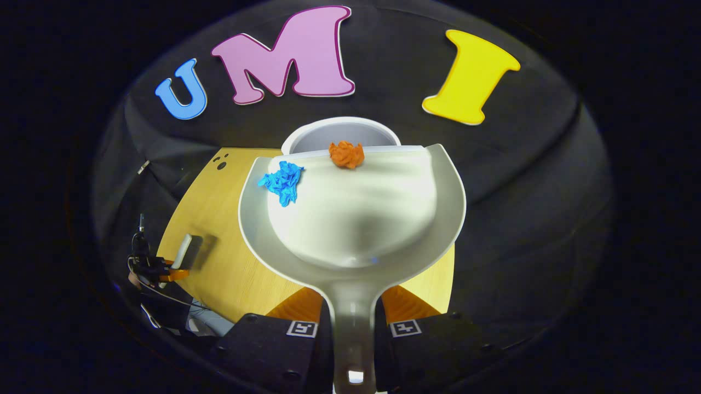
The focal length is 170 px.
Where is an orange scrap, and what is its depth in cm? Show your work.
Position in the image: (346, 154)
Edge pixels: (329, 154), (364, 154)
Apparent span = 364 - 329 = 35 px
Physical span ~ 3.5 cm
Depth = focal length * physical span / apparent span = 170 * 3.5 / 35 = 17.0 cm
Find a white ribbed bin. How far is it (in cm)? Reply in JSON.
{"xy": [312, 133], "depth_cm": 36.6}
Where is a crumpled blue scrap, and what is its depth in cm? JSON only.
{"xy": [282, 181], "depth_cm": 16.5}
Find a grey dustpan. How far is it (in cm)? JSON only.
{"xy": [361, 219], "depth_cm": 15.6}
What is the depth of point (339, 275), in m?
0.13
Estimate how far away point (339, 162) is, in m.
0.17
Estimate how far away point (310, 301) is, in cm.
9.8
